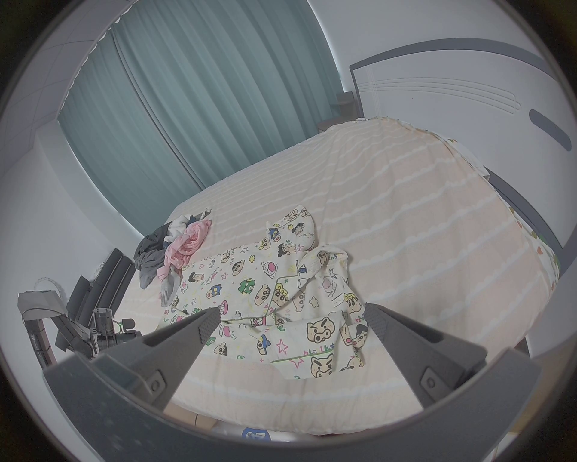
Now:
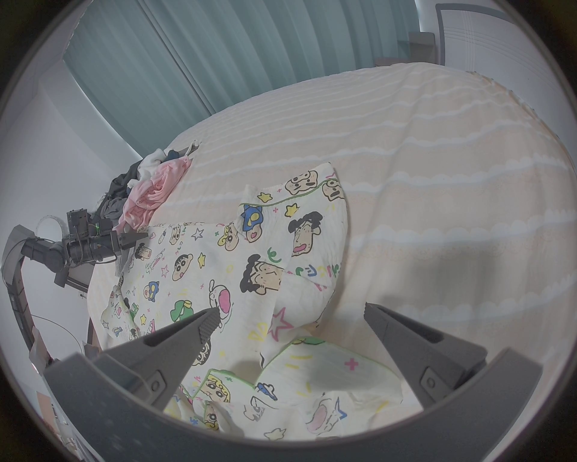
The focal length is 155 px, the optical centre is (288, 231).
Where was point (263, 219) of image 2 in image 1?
[279, 232]
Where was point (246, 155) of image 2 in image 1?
[255, 211]
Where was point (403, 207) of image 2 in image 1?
[332, 211]
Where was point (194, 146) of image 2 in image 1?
[207, 212]
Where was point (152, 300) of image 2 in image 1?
[217, 294]
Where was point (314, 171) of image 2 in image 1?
[295, 209]
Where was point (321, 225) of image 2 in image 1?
[303, 225]
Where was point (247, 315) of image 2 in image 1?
[285, 263]
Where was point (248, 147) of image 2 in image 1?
[254, 206]
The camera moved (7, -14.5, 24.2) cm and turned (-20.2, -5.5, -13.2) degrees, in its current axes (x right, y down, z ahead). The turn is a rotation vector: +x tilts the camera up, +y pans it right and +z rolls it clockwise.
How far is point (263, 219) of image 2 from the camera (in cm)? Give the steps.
Match in image 1: (279, 232)
Lens distortion: small
Without the rotation = (279, 232) rotated by (20.2, 5.5, 13.2) degrees = (300, 175)
Parallax in y = 175 - 219 = -44 px
Pixels from centre = 175 - 231 = -56 px
Depth = (focal length * move down - pixels from centre * move ahead) / parallax = (155 * (-14.5) - (-56) * 24.2) / (-44) = (-2247.5 - (-1355.2)) / (-44) = -892.3 / (-44) = 20.3 cm
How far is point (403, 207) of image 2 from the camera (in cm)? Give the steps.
Match in image 1: (332, 211)
Lens distortion: too large to triangulate
Estimated depth: about 15.1 cm
